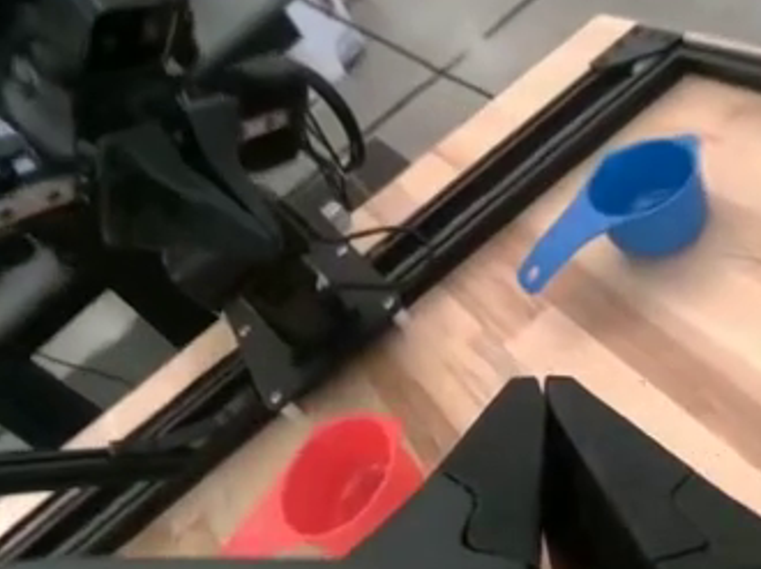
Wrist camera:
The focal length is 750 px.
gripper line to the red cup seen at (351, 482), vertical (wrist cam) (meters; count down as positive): 0.218
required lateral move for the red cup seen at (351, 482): left
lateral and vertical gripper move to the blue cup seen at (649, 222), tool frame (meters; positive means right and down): 0.099, 0.071
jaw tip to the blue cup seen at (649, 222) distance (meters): 0.372
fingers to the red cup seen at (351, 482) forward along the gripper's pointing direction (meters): 0.288
